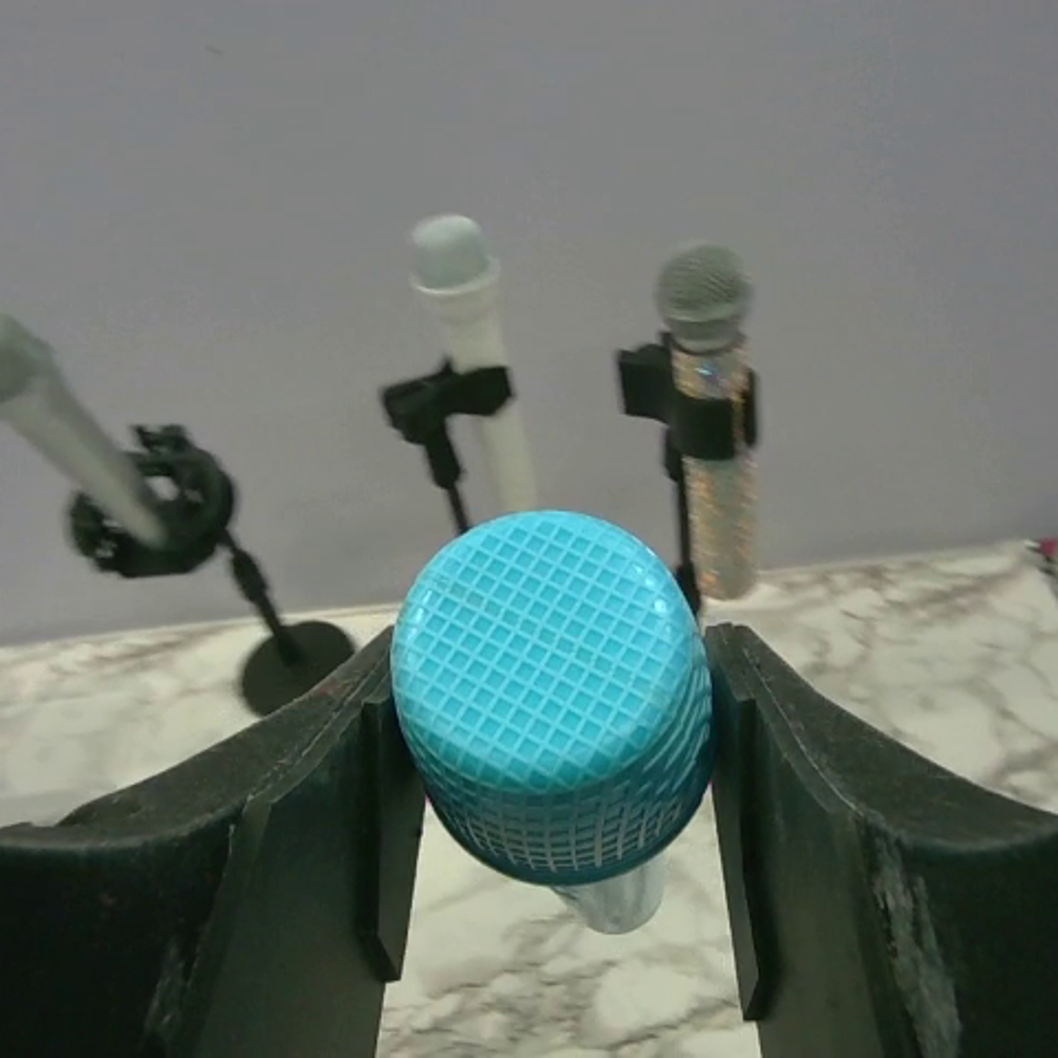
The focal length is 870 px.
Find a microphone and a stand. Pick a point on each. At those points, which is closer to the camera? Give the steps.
Microphone: pixel (549, 671), depth ≈ 10.9 cm
Stand: pixel (300, 655), depth ≈ 78.6 cm
Compare the depths: 10.9 < 78.6
Answer: microphone
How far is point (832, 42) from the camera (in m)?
0.54
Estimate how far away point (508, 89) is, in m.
0.56
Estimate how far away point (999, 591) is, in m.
0.78
